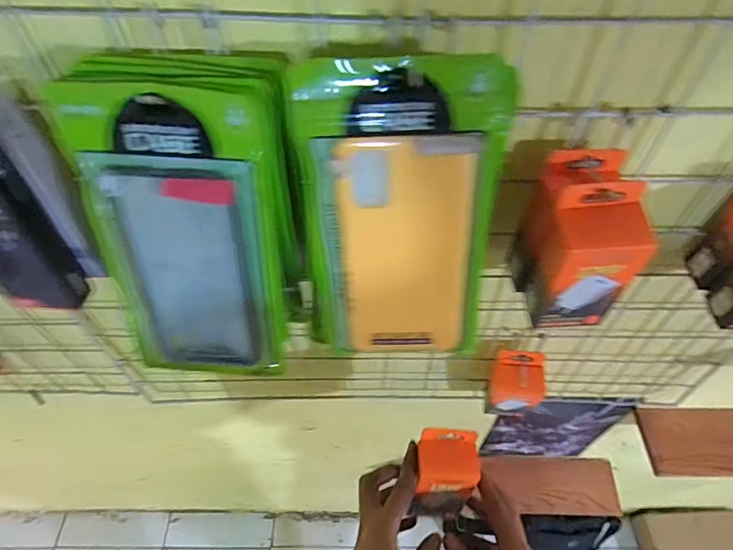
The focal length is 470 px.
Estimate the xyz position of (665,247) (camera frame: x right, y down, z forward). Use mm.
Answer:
(277, -25, 429)

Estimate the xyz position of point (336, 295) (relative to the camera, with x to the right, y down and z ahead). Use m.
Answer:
(-0.021, 0.014, 0.324)

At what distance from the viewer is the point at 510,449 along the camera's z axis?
859 millimetres

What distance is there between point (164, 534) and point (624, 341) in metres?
1.333

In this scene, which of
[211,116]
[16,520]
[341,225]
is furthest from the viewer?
[16,520]

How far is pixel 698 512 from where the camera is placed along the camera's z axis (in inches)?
50.45

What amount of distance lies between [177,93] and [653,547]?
5.047 feet

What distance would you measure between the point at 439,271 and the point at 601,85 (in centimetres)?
15.6

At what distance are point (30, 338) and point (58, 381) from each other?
11.2 cm

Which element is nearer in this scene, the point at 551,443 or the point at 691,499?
the point at 551,443

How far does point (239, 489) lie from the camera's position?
3.949ft

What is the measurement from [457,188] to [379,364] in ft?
1.274

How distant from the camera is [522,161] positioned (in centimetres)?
33.9

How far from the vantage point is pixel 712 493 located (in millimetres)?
1326

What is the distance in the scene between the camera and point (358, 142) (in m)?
0.259

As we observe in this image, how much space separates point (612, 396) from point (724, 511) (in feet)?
3.312

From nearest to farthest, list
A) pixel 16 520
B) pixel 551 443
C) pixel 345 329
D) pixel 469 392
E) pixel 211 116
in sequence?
pixel 211 116, pixel 345 329, pixel 469 392, pixel 551 443, pixel 16 520

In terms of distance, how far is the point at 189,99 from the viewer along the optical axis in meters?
0.247

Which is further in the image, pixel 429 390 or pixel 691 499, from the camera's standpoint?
pixel 691 499

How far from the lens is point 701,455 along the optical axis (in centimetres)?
73.8

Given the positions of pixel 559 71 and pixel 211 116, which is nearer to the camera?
pixel 211 116

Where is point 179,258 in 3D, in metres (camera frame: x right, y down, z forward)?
(-0.123, -0.011, 0.311)

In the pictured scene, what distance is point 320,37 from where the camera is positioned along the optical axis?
27.9 centimetres
